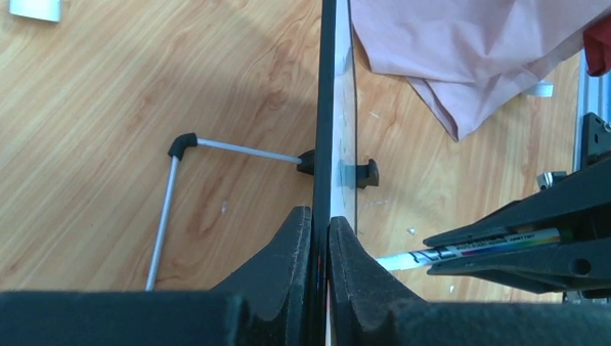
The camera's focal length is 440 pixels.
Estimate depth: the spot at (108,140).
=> Approx. 31.6 centimeters
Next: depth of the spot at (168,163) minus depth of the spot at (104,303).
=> Approx. 29.5 centimeters
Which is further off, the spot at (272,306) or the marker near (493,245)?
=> The marker near (493,245)
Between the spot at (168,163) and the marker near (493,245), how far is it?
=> Approx. 22.9 centimeters
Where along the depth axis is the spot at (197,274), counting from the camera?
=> Approx. 30.9 centimeters
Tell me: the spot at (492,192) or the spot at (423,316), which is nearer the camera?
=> The spot at (423,316)
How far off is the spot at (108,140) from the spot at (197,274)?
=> Approx. 11.3 centimeters
